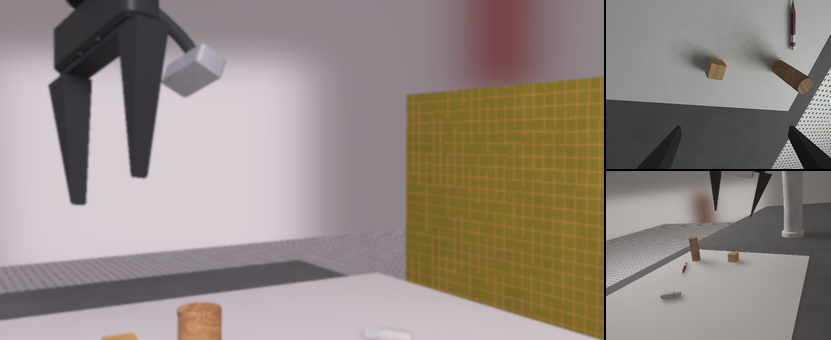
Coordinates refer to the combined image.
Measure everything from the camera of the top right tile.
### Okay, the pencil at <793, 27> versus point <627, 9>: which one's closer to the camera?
point <627, 9>

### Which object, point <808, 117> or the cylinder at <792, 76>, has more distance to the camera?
point <808, 117>

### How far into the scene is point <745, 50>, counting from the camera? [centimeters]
27.2 cm

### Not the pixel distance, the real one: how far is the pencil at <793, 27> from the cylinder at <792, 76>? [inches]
3.6 in

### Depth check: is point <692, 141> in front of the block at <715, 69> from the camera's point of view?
no

